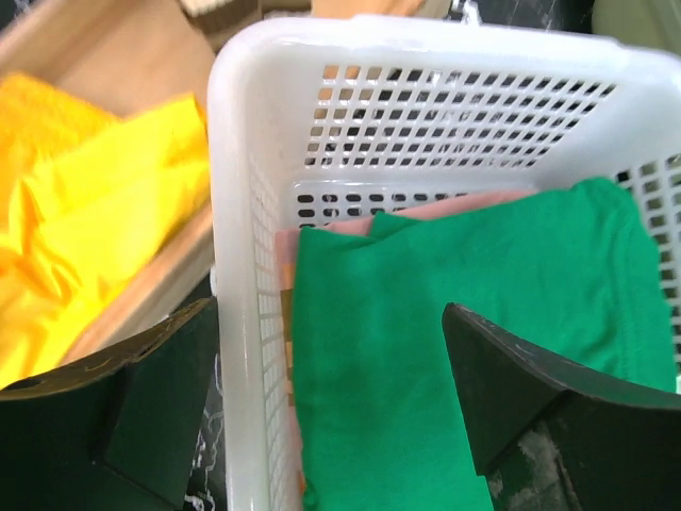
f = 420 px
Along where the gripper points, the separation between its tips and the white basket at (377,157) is 133mm.
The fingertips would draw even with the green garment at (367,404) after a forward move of 10mm.
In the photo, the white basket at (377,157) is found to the right of the gripper.
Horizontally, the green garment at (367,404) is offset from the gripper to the right.
